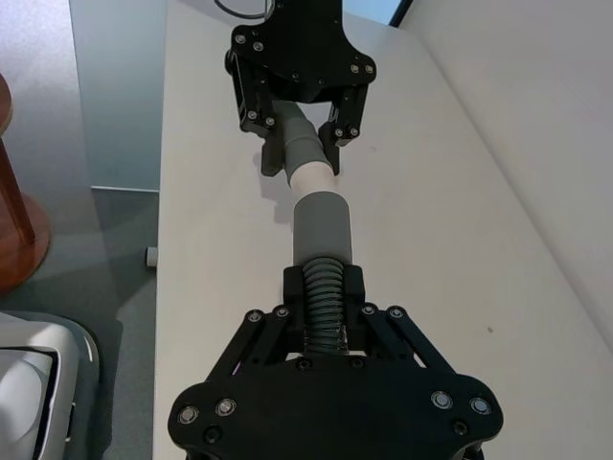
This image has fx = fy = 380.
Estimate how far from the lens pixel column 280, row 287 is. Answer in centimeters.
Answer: 32.4 cm or so.
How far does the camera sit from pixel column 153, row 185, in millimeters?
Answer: Close to 1097 mm.
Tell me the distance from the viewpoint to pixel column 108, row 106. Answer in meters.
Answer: The depth is 0.859 m.
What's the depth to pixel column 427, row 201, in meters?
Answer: It's 0.422 m away.
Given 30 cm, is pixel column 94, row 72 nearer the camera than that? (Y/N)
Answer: N.
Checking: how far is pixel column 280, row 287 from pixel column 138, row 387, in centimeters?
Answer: That's roughly 69.4 cm.
